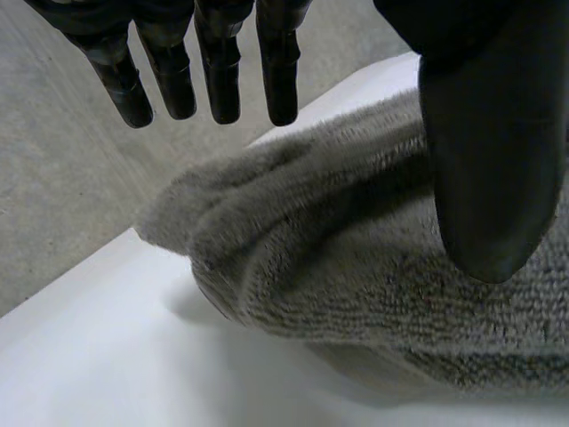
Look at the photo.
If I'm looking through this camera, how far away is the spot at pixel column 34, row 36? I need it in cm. Roughly 50.2 cm.
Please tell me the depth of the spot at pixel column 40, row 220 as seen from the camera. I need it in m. Looks like 0.522 m.
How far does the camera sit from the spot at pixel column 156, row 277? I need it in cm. Estimated at 40.3 cm.
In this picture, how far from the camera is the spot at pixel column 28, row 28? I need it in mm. The depth is 498 mm.
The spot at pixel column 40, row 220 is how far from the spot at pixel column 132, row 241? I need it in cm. Roughly 13.8 cm.
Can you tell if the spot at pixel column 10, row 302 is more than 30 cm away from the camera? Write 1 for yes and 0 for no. 1
